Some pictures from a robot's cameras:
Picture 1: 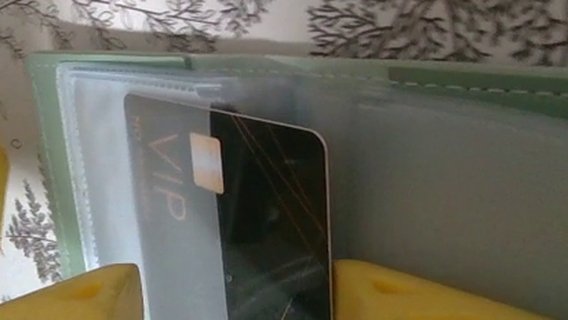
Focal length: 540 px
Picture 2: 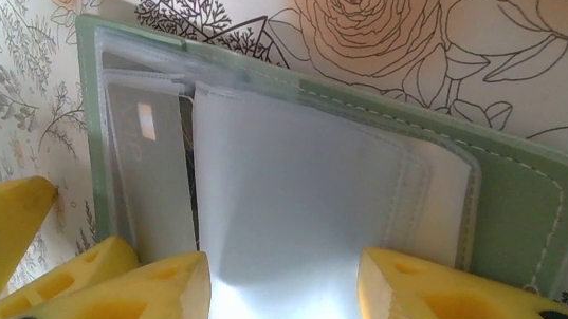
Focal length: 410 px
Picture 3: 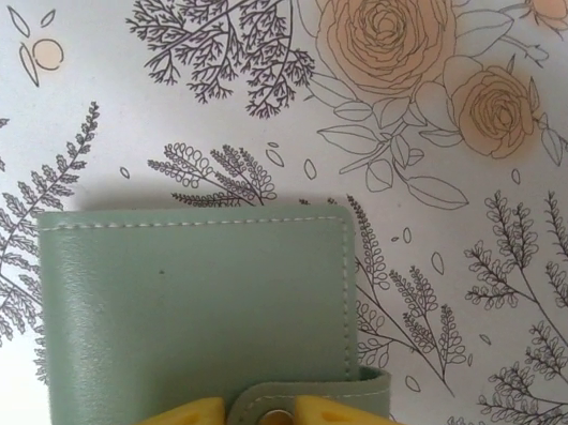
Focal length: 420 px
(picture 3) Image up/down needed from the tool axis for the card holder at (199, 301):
Up
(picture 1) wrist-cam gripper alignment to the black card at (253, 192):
Right by 0.004m, then up by 0.009m
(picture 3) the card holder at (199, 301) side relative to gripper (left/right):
Left
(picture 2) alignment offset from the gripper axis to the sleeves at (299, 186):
Right by 0.003m, then up by 0.014m
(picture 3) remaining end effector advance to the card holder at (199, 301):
0.010m
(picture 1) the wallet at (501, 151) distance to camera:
0.076m
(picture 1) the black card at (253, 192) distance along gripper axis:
0.015m
